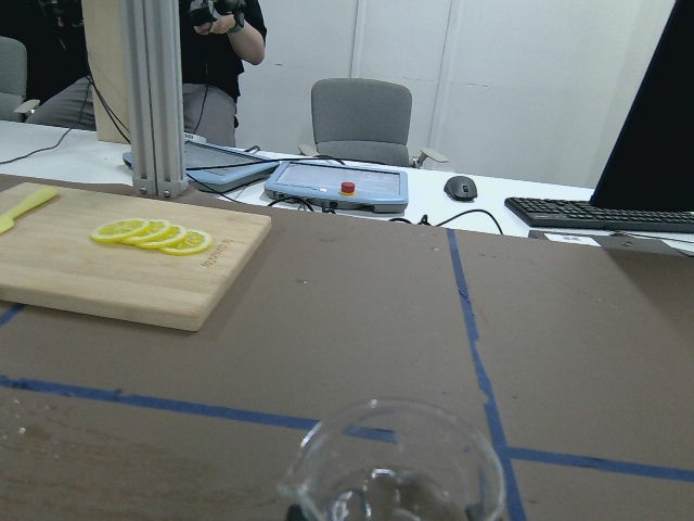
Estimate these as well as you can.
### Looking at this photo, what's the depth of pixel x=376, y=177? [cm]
Roughly 114.2 cm

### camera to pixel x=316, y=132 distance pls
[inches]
Roughly 80.9 in

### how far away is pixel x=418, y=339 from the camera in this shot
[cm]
Roughly 44.5 cm

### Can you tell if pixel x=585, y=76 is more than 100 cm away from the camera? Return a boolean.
True

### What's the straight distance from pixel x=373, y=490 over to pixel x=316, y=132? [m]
Roughly 1.907 m

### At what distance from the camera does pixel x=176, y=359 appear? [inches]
Roughly 15.3 in

